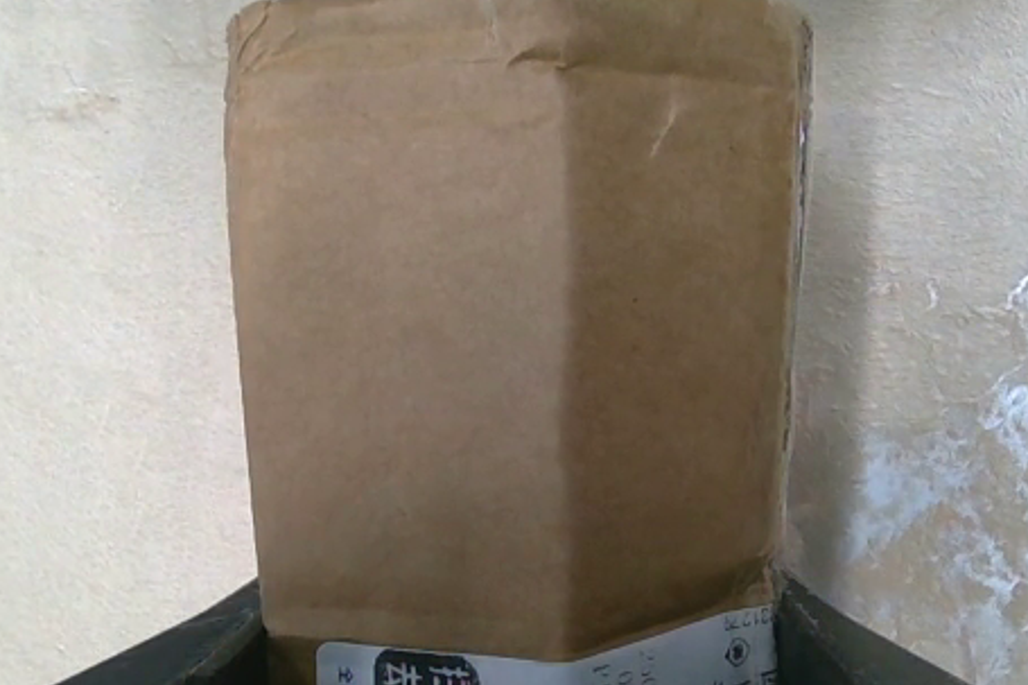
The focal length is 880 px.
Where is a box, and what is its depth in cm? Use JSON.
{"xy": [516, 177], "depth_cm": 9.1}
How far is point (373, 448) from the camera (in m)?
0.097
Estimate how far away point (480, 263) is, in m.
0.092
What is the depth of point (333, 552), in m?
0.100
